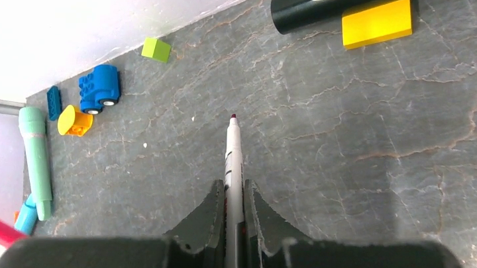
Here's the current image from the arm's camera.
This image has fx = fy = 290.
When you look at this picture and think about how far things are from the camera, which would you say is nearer, the marker located at (x=233, y=153) or the mint tube located at (x=30, y=117)?
The marker.

Which one is more in the foreground, the blue car located at (x=99, y=83) or the green block?
The green block.

